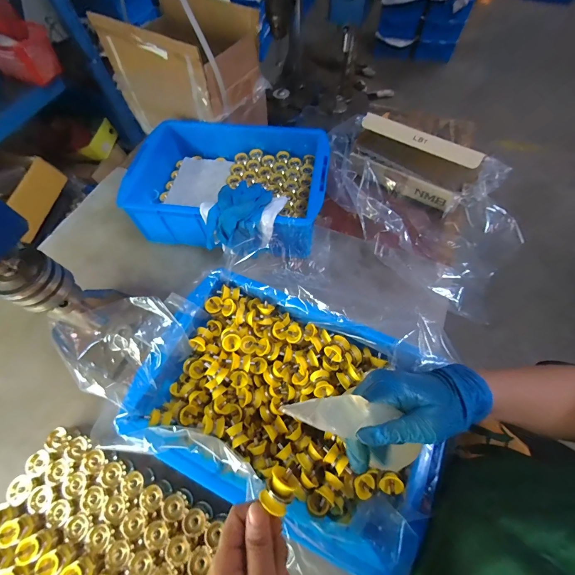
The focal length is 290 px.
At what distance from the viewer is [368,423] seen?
0.732 feet

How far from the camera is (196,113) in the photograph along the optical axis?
58.5cm

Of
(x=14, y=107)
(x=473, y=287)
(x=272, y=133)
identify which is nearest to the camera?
(x=473, y=287)

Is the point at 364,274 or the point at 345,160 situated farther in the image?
the point at 345,160

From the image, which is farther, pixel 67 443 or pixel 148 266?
pixel 148 266

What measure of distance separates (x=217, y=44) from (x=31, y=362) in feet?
2.316

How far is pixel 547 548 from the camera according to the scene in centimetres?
18.5

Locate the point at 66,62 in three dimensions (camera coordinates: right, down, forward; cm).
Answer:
(-87.9, -89.2, 115.3)

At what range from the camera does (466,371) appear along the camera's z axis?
0.275 m

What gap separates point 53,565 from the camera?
33.4cm

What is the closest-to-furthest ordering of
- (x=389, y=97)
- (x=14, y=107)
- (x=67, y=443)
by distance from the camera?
(x=67, y=443), (x=14, y=107), (x=389, y=97)

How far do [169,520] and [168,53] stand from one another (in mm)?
728

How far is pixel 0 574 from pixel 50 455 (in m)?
0.117

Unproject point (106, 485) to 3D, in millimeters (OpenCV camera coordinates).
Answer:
(-240, 261, 384)

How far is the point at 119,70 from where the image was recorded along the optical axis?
2.036ft

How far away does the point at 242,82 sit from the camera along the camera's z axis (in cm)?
56.7

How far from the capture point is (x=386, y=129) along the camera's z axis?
1.850 ft

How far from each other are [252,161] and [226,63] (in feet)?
0.545

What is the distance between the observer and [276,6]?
55.9cm

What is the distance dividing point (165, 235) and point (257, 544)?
19.92 inches

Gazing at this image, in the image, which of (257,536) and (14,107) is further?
(14,107)

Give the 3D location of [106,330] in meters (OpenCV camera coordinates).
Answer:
(-0.225, 0.054, 0.361)

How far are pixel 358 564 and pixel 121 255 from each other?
60.8 cm
